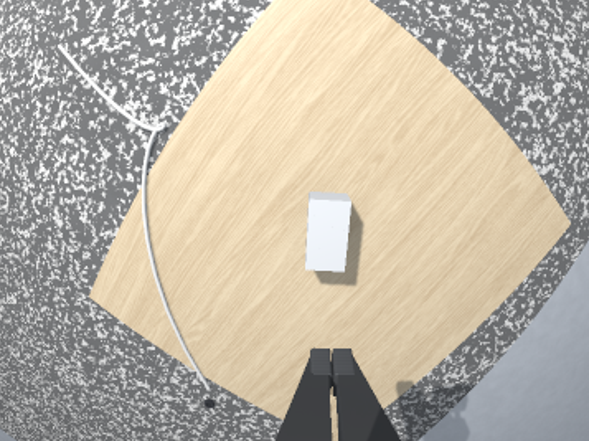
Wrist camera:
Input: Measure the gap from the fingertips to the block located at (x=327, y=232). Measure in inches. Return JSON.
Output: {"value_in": 7.0}
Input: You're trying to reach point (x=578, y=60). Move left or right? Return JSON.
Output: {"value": "right"}
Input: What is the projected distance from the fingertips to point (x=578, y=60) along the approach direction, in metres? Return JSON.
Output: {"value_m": 0.211}
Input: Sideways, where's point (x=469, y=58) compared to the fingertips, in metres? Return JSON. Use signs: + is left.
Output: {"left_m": -0.150}
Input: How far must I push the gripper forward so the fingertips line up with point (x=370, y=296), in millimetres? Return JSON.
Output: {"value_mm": 215}
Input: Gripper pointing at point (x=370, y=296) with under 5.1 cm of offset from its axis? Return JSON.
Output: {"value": false}
